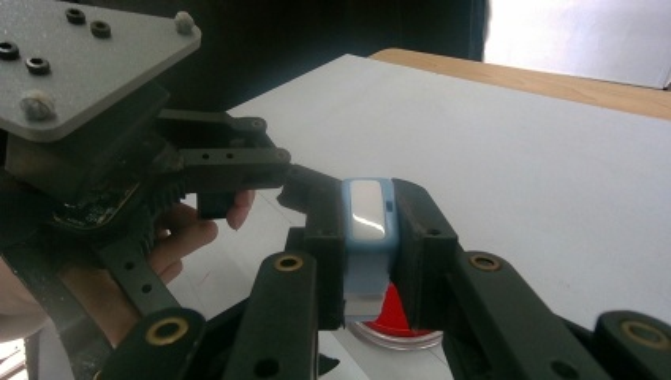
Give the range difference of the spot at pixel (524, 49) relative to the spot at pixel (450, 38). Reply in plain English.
It's 0.224 m deeper.
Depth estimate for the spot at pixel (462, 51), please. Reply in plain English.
Depth: 1.285 m.
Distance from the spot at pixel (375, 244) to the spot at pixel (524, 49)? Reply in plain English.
Around 1.767 m, point to point.
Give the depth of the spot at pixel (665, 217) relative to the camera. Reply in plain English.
Roughly 0.224 m.
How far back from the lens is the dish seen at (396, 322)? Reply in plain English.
Close to 0.194 m.
